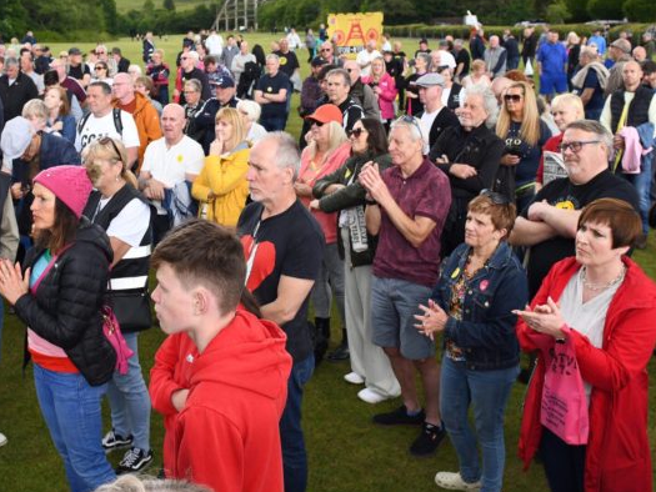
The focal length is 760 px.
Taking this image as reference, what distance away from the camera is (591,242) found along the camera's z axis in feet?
11.3

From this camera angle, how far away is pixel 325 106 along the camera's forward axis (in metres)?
6.22

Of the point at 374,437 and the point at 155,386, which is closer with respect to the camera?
the point at 155,386

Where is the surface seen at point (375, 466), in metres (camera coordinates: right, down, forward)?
(0.30, 1.46, 5.15)

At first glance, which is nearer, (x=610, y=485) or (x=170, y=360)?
(x=170, y=360)

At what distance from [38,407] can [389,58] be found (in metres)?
16.3

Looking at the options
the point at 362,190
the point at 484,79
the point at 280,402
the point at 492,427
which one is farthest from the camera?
the point at 484,79

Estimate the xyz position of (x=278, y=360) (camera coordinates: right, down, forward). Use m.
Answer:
(-0.16, 0.37, 2.43)

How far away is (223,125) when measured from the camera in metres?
6.17

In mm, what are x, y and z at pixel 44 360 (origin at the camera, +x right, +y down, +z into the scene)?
(-1451, 587, 3764)

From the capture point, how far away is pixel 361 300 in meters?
5.95

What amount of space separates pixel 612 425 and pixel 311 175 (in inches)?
133

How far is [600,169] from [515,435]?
2097 mm

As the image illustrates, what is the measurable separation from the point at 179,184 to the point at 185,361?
15.4ft

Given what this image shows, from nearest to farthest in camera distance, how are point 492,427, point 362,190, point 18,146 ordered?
1. point 492,427
2. point 362,190
3. point 18,146

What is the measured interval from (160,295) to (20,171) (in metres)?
5.55

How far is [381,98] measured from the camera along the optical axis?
1441 centimetres

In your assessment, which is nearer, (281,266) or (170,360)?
(170,360)

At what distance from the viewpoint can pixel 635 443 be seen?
3.42 metres

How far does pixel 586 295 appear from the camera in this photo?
11.8 ft

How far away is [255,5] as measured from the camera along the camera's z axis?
7404 centimetres

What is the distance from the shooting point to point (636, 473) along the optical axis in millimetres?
3384

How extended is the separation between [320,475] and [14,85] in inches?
335
